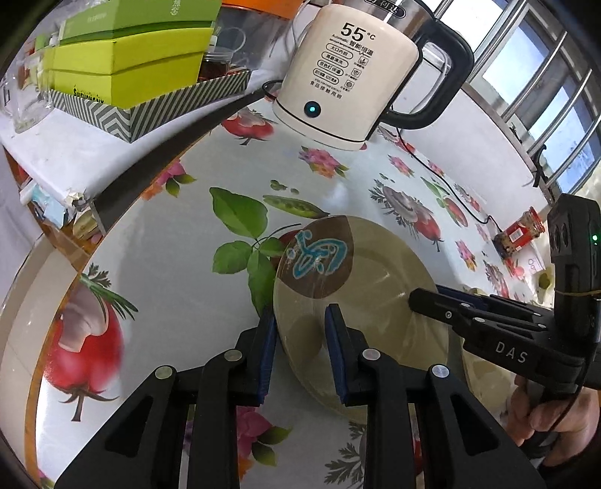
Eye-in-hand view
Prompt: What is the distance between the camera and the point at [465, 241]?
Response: Approximately 301 millimetres

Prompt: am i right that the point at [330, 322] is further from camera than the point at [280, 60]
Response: Nope

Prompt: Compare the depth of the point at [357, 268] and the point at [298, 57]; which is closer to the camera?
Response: The point at [357, 268]

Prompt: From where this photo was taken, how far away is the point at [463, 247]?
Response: Approximately 285 millimetres

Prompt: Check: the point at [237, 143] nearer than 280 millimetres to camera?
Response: Yep

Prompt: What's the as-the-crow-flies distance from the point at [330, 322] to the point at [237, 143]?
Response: Approximately 184 millimetres

